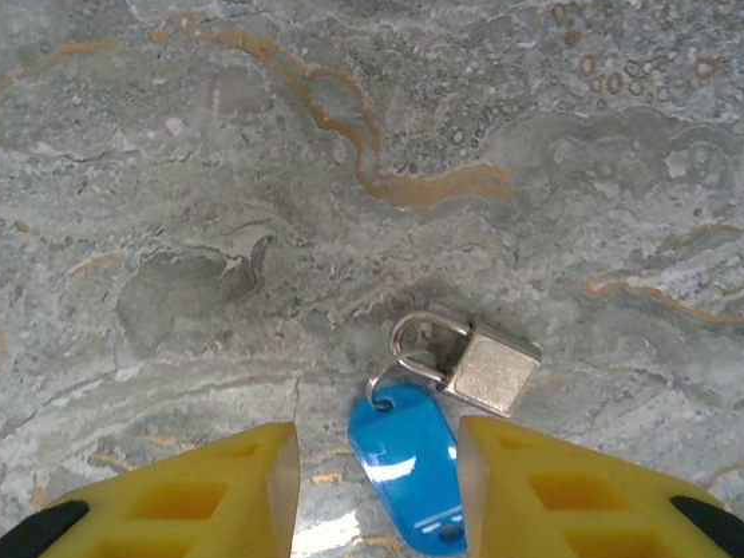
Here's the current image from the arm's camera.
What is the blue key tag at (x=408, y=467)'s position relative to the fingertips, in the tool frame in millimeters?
Right by 7 mm; down by 25 mm; forward by 17 mm.
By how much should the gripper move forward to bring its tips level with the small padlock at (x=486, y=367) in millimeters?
27 mm.
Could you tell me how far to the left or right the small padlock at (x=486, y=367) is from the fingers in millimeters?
Right by 25 mm.
